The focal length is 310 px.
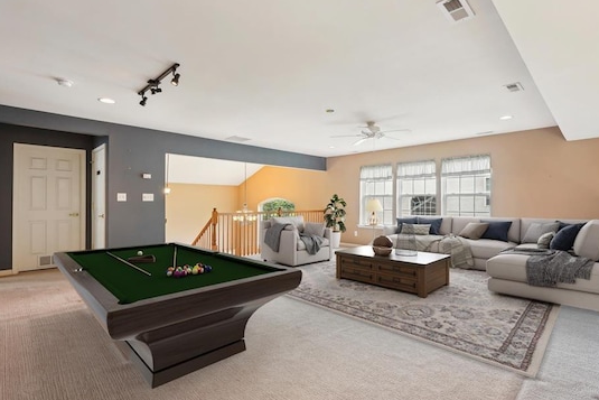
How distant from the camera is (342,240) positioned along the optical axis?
28.7 ft

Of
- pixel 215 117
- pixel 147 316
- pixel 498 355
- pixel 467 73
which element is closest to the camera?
pixel 147 316

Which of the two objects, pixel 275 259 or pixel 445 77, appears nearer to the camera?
pixel 445 77

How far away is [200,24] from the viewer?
237 cm

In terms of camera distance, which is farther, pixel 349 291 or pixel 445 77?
pixel 349 291

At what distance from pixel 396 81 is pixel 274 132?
115 inches

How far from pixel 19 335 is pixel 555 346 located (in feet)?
14.9

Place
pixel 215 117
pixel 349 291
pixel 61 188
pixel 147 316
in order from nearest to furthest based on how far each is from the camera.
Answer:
pixel 147 316, pixel 349 291, pixel 215 117, pixel 61 188

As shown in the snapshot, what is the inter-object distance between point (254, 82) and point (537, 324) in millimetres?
3745

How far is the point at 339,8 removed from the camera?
2135 millimetres

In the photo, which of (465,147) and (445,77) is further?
(465,147)

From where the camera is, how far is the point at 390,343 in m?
2.54

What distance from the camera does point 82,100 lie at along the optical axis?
4.21 m

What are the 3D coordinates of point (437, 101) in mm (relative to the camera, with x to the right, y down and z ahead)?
(1800, -1280, 4063)

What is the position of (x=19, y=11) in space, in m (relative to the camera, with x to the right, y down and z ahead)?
(-1.95, -1.31, 2.29)

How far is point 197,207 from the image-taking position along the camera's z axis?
10.8 meters

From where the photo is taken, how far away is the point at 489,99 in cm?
394

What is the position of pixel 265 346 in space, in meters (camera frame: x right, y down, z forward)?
(-0.27, 1.19, 2.52)

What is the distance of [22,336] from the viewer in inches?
110

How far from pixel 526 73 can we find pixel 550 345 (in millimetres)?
2564

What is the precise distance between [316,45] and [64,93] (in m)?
3.28

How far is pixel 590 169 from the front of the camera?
16.8 feet

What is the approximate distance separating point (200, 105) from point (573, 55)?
395 cm
